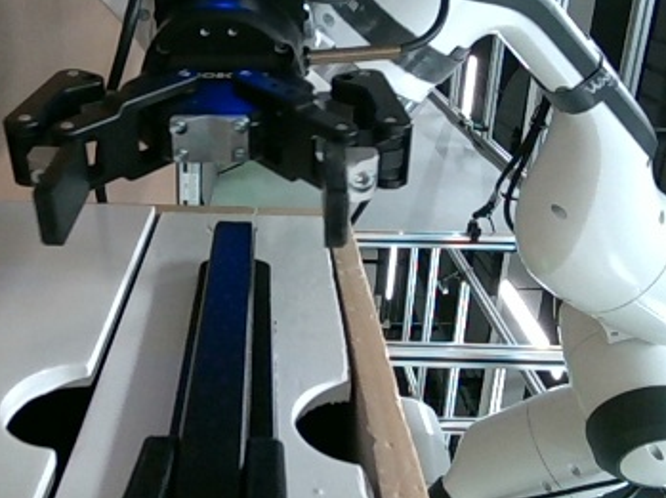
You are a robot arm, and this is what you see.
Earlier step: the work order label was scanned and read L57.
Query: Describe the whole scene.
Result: A black two-fingered gripper with its jaws open is at the top, above pale panels with curved cutouts. A long dark blue and black object runs up the middle from the bottom edge. On the right are a white robot arm and a frame of shiny metal bars, with bright strip lights visible among them.
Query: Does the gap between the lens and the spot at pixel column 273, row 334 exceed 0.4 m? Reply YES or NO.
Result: NO
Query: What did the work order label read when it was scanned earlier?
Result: The work order label read L57.
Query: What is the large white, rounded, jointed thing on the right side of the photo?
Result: It is a robot arm.
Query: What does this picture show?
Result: It shows an open black robot gripper over pale panels with curved cutouts, with a white robot arm and a metal frame to the right.
